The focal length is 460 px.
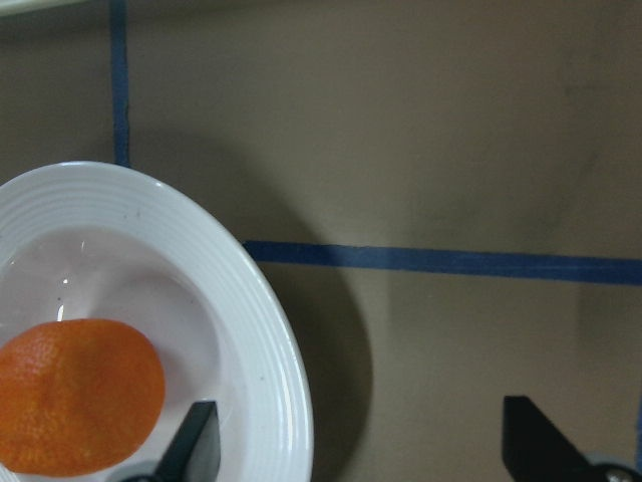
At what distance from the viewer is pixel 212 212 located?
226 mm

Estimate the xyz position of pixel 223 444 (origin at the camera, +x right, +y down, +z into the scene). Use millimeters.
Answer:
(-50, 99, 222)

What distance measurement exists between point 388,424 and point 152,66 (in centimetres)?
20.4

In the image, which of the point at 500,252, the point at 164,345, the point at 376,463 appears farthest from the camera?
the point at 164,345

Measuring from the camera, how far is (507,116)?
0.180 m

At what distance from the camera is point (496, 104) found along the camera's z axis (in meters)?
0.181

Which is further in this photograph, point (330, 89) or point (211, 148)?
point (211, 148)

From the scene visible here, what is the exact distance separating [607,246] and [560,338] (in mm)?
40

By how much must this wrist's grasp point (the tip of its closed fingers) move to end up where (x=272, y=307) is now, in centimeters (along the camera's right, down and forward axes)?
(-3.3, -3.2, 2.5)

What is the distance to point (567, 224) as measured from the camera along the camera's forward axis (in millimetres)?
177

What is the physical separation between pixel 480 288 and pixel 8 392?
197 millimetres

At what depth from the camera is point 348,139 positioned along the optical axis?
0.201 m

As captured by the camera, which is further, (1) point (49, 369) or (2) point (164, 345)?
(2) point (164, 345)

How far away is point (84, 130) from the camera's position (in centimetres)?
24.5

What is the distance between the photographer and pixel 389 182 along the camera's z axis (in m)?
0.197

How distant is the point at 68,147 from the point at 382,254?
7.08 inches

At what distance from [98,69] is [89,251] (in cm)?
9.4

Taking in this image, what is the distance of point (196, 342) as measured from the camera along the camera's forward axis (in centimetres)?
22.8

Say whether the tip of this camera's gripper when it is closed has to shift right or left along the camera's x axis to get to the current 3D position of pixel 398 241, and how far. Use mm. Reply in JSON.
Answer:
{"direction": "right", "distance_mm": 20}

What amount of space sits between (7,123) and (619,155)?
1.003ft

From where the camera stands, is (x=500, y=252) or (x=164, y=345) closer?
(x=500, y=252)

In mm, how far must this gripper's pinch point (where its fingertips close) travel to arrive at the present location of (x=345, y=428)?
62

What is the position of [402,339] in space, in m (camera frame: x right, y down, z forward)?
(0.033, 0.044, 0.202)

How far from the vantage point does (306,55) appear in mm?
203

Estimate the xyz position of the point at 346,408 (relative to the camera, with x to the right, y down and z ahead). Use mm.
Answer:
(9, 78, 214)

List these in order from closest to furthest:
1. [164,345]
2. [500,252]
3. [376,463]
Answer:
[500,252], [376,463], [164,345]

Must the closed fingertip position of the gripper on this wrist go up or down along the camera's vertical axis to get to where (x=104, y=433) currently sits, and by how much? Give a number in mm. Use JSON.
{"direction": "down", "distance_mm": 21}
